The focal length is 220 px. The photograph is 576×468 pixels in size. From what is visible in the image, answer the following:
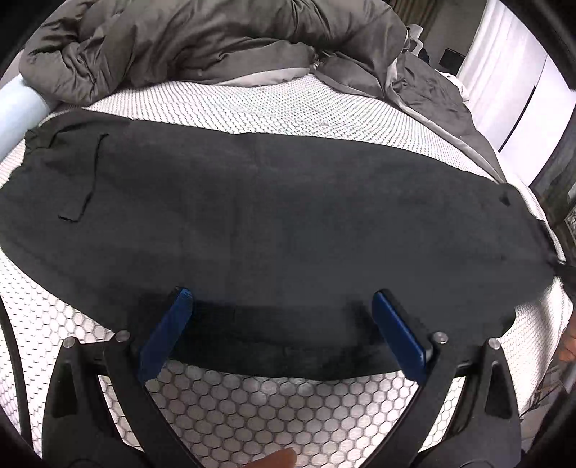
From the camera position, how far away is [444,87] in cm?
68.0

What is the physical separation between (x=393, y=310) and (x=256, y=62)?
54.0 cm

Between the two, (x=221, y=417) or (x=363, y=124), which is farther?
(x=363, y=124)

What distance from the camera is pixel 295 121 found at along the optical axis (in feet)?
1.10

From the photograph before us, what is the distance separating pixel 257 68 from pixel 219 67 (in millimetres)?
89

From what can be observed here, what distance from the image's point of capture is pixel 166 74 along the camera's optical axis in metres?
0.35

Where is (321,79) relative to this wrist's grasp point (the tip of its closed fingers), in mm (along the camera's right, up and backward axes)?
(103, 445, -378)

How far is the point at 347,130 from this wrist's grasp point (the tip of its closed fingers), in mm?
324

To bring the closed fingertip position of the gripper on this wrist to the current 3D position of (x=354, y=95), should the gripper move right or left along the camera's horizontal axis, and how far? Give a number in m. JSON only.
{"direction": "right", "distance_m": 0.190}

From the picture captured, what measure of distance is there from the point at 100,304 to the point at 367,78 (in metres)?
0.73

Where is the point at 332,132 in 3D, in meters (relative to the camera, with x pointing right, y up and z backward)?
(0.079, 0.158, -0.337)

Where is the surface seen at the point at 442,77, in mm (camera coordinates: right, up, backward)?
(786, 753, -702)

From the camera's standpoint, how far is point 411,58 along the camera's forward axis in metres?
0.65

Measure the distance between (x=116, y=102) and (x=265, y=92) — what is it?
32.4 centimetres

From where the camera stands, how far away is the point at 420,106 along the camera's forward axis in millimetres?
529

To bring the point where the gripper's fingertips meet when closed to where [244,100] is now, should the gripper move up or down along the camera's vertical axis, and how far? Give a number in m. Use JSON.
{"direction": "up", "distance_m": 0.271}

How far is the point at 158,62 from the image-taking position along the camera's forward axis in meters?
0.30

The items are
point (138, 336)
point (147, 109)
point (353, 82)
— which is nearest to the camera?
point (138, 336)

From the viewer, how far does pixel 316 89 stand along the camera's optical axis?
18.37 inches

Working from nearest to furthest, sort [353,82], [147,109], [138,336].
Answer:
[138,336], [147,109], [353,82]

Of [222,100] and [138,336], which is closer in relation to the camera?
[138,336]

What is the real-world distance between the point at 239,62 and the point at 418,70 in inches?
31.02

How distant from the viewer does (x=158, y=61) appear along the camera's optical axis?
0.30m

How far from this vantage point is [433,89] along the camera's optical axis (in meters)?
0.64

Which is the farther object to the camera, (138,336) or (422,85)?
(422,85)

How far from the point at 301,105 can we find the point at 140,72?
354mm

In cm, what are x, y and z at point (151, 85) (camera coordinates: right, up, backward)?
(-30.0, 32.3, -36.0)
